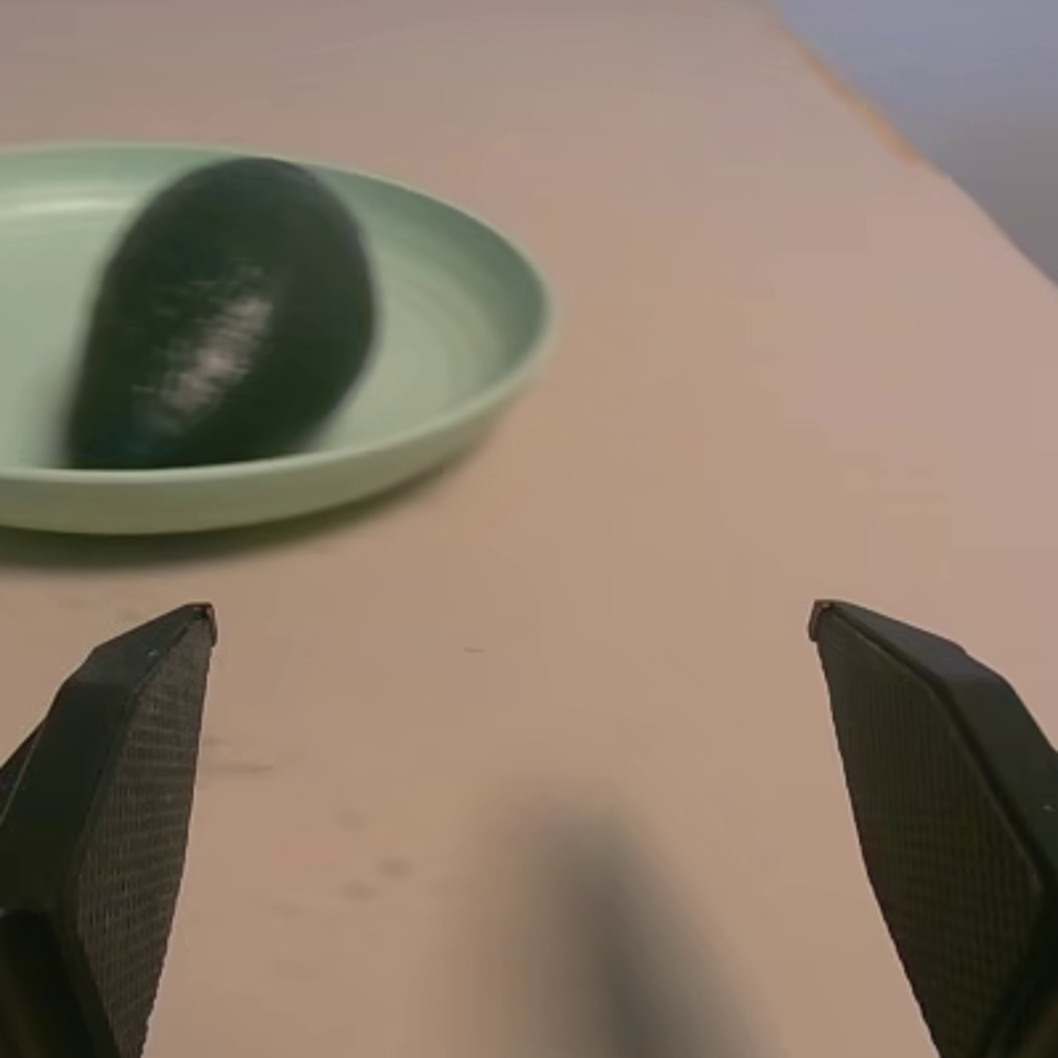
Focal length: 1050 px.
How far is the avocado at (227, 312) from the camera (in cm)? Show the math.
True size ≈ 5.8 cm
Edges: (91, 312), (375, 312)
Apparent size = 375 - 91 = 284 px
Distance = focal length × true size / apparent size = 1050 × 5.8 / 284 = 21.4 cm
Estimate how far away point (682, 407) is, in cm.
29.1
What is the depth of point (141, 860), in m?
0.096
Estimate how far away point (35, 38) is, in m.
0.485
